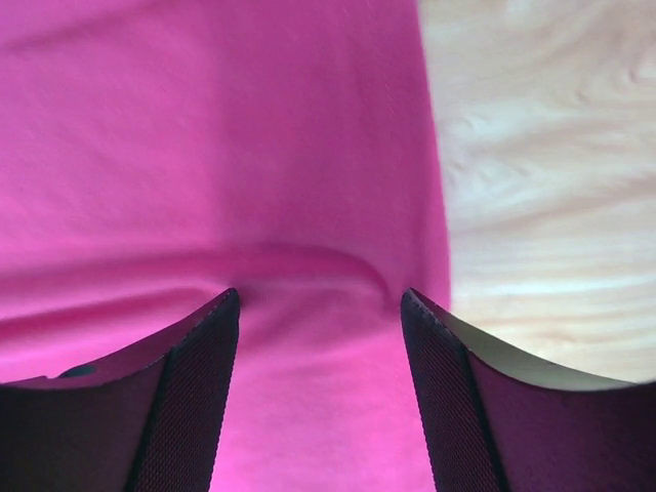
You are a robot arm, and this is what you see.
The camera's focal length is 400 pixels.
<question>The spot at pixel <542, 223> and the spot at pixel <38, 195>: distance in cm?</question>
<answer>The actual distance between the spot at pixel <542, 223> and the spot at pixel <38, 195> is close to 17.7 cm.</answer>
<question>Please report the distance between the lens and the spot at pixel <195, 425>. Measure in cm.</question>
<answer>The camera's distance to the spot at pixel <195, 425> comes out to 9.9 cm.</answer>
<question>camera to the spot at pixel <542, 223> distance pls
Measure in cm.</question>
<answer>Along the camera's viewing axis, the spot at pixel <542, 223> is 14.5 cm out.</answer>
